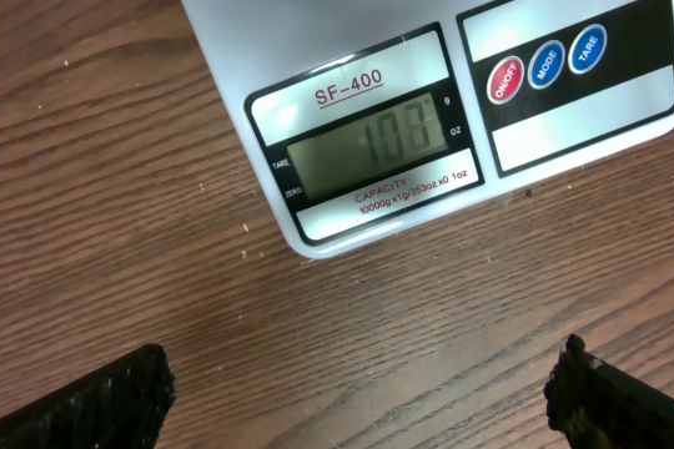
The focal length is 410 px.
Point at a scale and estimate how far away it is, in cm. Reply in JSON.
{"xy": [342, 50], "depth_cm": 12.9}
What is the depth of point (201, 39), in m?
0.126
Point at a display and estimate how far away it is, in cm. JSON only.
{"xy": [367, 141], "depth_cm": 13.8}
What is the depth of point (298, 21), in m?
0.126
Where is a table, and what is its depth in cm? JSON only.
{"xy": [120, 250], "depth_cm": 16.0}
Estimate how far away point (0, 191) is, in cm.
15.4
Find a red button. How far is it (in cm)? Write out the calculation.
Position in the image: (507, 81)
Endpoints: (494, 102), (517, 58)
Apparent size = sqrt((517 - 494)^2 + (102 - 58)^2) = 50 px
Actual size: about 1.6 cm
Distance from the camera = focal length * actual size / apparent size = 410 * 1.6 / 50 = 13.1 cm
